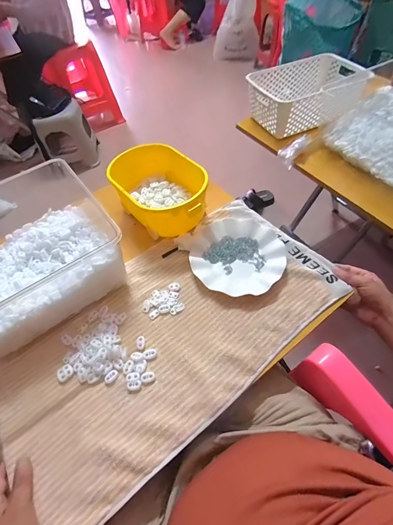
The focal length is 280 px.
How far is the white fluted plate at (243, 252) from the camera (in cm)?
56.1
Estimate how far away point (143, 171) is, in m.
0.582
